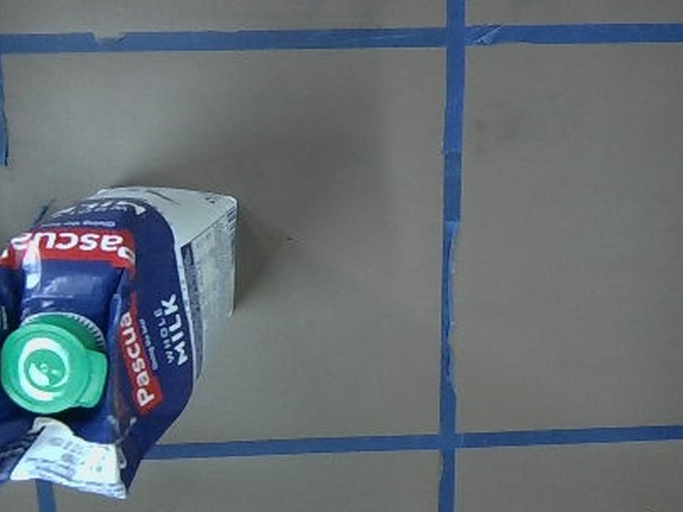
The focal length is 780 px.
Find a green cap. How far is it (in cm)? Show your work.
Position in the image: (51, 359)
Endpoints: (0, 364), (107, 364)
Size in the image = 107 - 0 = 107 px
Actual size: about 3.5 cm
Distance = focal length * actual size / size in the image = 780 * 3.5 / 107 = 25.5 cm
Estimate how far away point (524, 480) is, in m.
0.491
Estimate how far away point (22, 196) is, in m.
0.430
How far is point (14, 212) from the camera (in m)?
0.431
